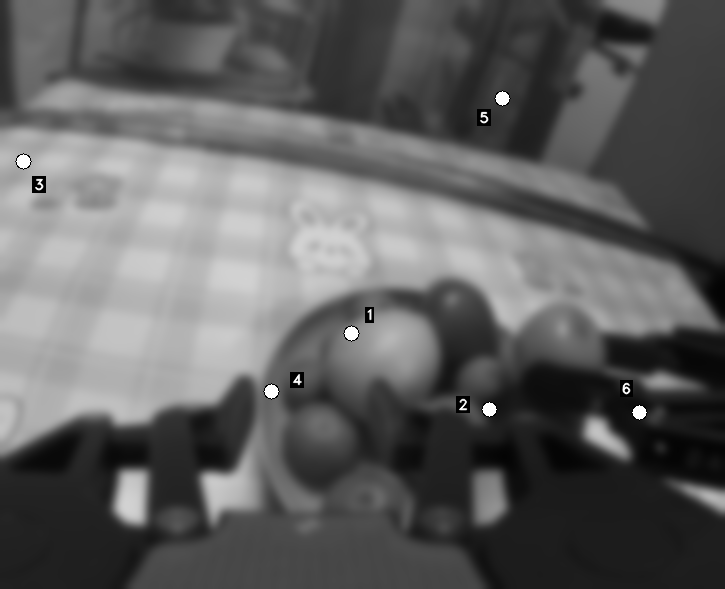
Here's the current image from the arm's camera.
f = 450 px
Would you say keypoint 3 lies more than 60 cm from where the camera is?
Nope.
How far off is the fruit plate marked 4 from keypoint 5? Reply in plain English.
A string stretched from keypoint 5 to the fruit plate marked 4 would measure 76.8 cm.
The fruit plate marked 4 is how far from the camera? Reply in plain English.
In this image, the depth of the fruit plate marked 4 is roughly 22.1 cm.
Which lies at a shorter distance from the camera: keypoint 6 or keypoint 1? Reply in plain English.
When keypoint 6 and keypoint 1 are compared by distance to the camera, the closer is keypoint 6.
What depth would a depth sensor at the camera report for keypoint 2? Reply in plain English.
Looking through the camera, keypoint 2 is about 23.2 cm away.
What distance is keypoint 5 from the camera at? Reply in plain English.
From the viewpoint of this photo, keypoint 5 is 77.5 cm away.
